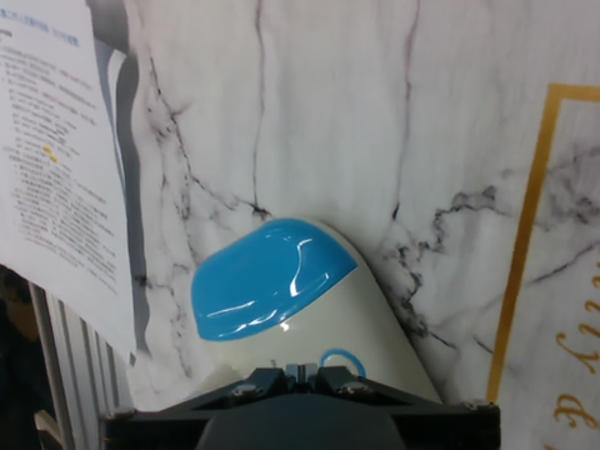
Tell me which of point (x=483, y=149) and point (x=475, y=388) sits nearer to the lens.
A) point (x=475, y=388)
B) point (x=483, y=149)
B
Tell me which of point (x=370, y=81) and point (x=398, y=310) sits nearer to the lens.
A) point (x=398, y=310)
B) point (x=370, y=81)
B
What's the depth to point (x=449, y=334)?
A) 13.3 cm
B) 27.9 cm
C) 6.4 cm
B
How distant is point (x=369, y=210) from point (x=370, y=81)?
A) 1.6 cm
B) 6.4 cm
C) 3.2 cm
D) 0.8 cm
B
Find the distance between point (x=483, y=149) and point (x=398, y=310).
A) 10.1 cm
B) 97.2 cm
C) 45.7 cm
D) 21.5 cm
A
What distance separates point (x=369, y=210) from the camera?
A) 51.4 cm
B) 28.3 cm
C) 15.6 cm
B
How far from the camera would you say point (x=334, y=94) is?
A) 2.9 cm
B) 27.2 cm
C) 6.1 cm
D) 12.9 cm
B
